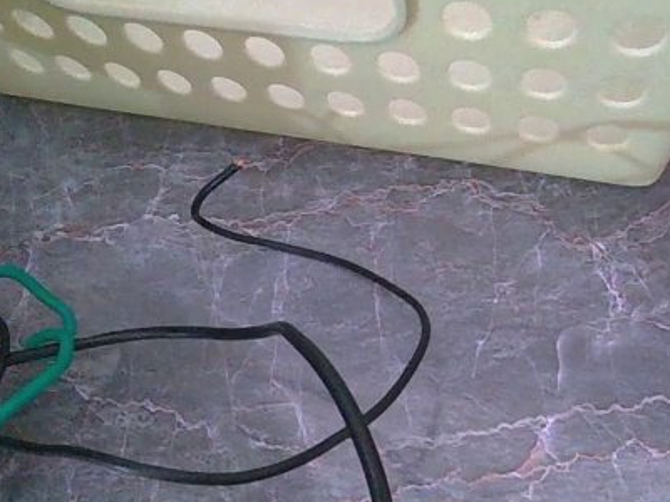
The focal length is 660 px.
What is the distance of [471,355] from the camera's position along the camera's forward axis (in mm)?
144

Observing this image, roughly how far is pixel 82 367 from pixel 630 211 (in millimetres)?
137

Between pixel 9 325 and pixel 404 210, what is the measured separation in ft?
0.343

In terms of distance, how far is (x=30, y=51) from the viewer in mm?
171

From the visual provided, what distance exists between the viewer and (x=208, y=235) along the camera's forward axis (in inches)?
6.77

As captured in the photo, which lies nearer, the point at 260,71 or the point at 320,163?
the point at 260,71

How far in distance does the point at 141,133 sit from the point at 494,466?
0.131m

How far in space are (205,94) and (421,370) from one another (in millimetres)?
85

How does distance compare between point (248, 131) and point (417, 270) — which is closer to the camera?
point (417, 270)

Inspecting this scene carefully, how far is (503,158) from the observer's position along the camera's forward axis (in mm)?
155

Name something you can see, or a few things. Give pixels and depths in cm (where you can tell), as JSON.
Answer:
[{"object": "black cable", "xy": [349, 407]}, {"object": "green cable", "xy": [47, 298]}, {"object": "desk", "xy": [654, 405], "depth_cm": 13.1}, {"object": "green basket", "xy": [521, 87], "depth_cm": 12.7}]

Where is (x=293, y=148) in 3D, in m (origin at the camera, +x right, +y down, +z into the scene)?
(-0.011, -0.027, 0.179)

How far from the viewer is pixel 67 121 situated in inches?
7.82

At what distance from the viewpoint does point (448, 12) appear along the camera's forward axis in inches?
4.43

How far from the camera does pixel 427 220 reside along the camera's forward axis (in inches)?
6.34

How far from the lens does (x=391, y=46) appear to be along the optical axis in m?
0.127

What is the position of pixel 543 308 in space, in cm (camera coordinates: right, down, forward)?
(4.8, 1.3, 14.5)

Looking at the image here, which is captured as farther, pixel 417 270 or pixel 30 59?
pixel 30 59
